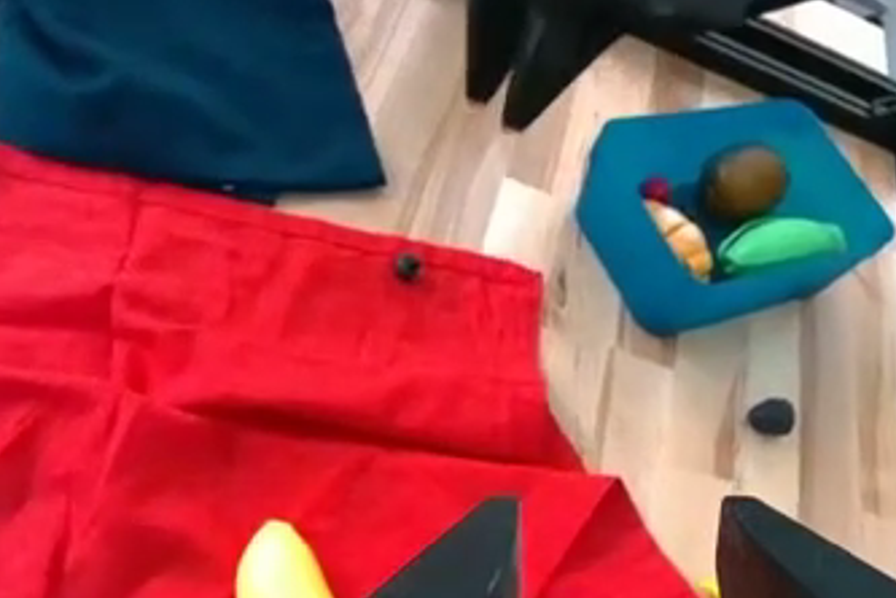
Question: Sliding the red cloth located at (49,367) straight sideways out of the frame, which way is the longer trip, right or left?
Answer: right

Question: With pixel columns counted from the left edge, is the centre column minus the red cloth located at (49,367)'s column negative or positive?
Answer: positive

